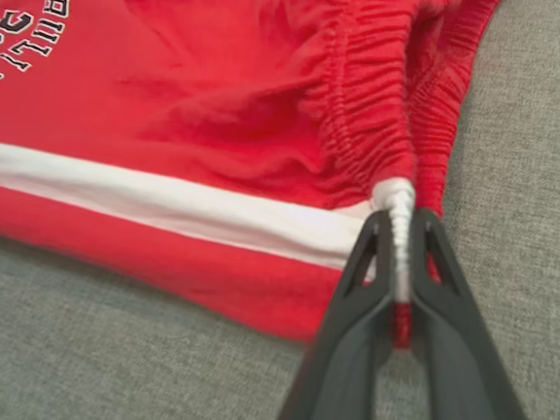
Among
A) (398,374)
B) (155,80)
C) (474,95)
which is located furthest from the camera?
(155,80)

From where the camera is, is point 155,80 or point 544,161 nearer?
point 544,161

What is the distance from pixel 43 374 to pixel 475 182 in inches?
5.60

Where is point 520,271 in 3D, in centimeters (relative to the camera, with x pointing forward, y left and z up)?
(11.8, -6.3, -1.7)

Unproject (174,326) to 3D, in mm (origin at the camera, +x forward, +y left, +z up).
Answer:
(153, 30, -34)

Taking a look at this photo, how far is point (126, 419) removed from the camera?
0.144 m

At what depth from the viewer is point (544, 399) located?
103 mm

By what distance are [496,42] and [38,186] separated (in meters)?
0.165

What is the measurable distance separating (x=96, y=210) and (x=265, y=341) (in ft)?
0.219

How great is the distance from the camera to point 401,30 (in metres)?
0.129

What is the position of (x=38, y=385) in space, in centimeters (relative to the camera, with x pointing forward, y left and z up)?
(16.0, 7.0, -5.2)

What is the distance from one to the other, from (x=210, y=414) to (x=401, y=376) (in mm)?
52

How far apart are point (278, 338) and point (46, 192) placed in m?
0.091

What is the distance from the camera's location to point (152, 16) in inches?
8.89

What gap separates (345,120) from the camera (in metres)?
0.127

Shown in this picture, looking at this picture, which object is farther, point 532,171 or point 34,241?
point 34,241

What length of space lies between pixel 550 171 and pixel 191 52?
151 millimetres

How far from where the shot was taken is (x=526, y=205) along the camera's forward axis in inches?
4.94

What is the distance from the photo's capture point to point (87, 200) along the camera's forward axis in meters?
0.163

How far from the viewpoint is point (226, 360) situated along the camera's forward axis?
14.2 centimetres

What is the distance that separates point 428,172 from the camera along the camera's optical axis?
134 millimetres

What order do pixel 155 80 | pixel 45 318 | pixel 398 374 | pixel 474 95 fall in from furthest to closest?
pixel 155 80 → pixel 45 318 → pixel 474 95 → pixel 398 374

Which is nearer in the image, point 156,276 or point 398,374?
point 398,374
